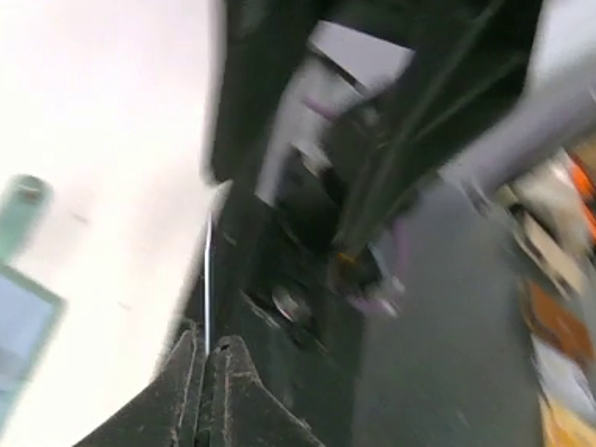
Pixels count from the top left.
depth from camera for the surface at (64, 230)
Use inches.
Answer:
approx. 15.2 in
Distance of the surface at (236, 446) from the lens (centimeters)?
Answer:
approx. 7.7 cm
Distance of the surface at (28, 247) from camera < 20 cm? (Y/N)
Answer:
N
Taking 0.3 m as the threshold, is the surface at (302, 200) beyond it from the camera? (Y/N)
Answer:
Y
